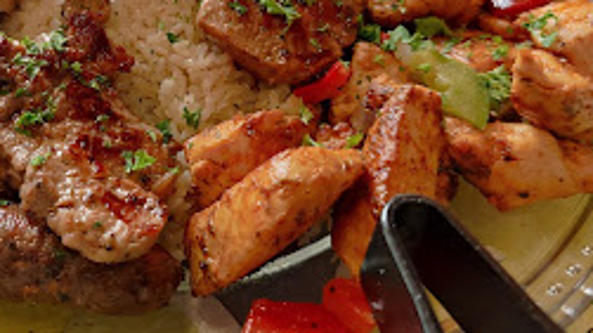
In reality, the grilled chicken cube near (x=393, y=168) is 28 mm wide.
